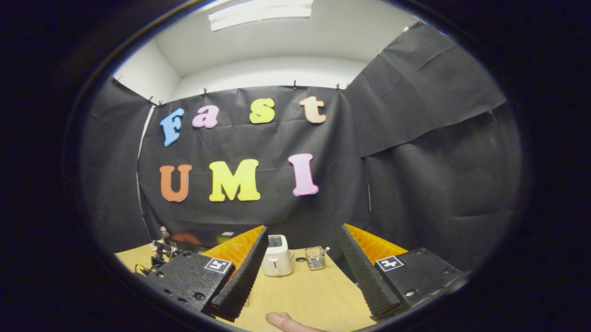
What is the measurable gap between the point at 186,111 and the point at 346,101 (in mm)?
1485

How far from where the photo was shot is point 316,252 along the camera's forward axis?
0.562m

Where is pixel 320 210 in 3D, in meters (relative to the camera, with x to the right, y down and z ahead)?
(0.155, 0.309, 0.936)

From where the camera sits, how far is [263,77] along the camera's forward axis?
4.173 feet

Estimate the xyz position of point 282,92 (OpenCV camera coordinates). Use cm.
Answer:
(-12.6, -78.2, 114.7)

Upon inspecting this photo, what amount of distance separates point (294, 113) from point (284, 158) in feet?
1.441

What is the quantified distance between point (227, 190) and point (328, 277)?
0.854m

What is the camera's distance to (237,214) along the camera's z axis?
896 millimetres

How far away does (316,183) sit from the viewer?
98.1cm

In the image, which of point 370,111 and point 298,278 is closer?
point 298,278

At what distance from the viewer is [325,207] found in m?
0.942

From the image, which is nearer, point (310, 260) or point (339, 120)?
point (310, 260)

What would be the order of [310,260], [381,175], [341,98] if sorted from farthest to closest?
1. [341,98]
2. [381,175]
3. [310,260]

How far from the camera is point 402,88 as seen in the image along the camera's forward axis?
53.6 centimetres

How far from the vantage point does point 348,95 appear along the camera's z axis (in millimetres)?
1100

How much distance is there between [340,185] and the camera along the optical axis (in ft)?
3.193

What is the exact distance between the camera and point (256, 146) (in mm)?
1028

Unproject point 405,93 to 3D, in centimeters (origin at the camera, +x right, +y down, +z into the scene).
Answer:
(58.7, -46.6, 52.9)

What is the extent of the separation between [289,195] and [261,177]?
0.785 ft

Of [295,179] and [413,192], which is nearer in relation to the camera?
[413,192]

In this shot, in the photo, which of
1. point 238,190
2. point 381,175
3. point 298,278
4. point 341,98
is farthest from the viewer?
point 341,98

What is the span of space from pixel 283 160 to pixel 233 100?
749mm

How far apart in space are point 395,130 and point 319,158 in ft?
1.790
